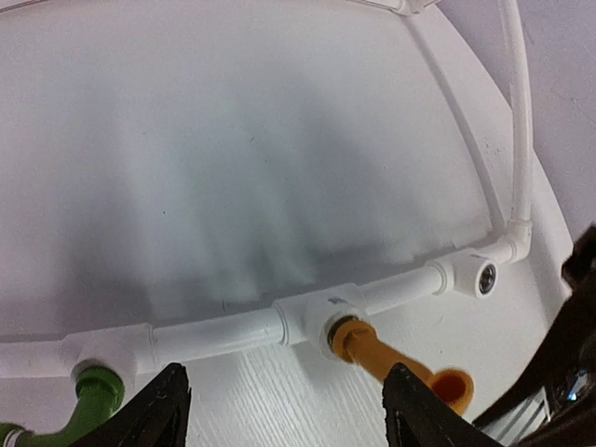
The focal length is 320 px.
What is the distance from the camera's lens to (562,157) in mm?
415

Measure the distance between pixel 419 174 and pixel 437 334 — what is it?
0.169 m

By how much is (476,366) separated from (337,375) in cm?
16.9

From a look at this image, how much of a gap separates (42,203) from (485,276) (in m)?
0.384

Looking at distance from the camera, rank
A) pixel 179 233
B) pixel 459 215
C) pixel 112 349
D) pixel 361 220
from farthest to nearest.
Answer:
1. pixel 459 215
2. pixel 361 220
3. pixel 179 233
4. pixel 112 349

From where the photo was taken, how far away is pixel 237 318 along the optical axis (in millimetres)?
206

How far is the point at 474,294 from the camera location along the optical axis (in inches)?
9.39

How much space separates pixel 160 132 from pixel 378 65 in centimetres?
27.9

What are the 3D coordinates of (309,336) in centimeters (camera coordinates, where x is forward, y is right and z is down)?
(20.2, 1.3, 7.9)

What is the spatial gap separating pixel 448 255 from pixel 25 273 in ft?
1.216

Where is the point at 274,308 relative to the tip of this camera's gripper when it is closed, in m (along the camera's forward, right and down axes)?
(0.123, -0.012, 0.012)

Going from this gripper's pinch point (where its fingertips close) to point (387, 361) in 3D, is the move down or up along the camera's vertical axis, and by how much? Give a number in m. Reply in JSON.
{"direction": "down", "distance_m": 0.021}

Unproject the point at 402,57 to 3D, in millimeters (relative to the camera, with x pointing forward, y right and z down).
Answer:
(388, 158, -225)

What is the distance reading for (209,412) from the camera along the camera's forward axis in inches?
7.79

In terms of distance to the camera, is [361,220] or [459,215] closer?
[361,220]

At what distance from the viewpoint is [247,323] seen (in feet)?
0.673

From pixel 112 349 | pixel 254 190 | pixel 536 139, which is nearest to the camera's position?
pixel 112 349

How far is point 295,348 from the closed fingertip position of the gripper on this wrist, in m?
0.147

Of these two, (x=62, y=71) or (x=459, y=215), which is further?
(x=459, y=215)

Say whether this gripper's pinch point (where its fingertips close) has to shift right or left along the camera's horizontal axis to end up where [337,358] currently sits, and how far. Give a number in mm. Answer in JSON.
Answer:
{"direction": "right", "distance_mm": 29}

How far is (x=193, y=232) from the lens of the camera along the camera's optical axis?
0.237 metres

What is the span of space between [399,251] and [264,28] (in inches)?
11.45

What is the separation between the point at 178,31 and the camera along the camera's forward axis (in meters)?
0.293

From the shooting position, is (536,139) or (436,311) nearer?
(436,311)

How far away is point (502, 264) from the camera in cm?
32.7

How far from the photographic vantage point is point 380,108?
13.28 inches

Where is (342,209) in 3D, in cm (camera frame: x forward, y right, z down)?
(28.1, 4.7, -0.8)
